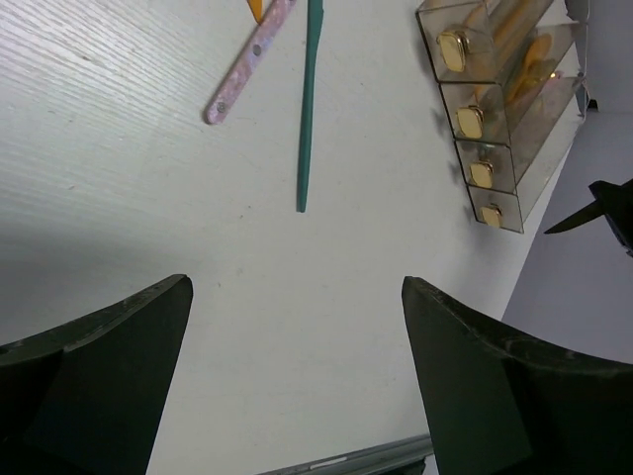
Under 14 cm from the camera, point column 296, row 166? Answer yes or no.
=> no
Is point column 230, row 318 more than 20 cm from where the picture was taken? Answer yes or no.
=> yes
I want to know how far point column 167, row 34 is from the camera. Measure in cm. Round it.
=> 23 cm
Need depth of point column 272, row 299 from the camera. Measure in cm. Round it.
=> 34 cm
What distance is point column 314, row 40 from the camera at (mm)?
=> 291 mm
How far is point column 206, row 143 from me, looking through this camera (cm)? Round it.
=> 26 cm
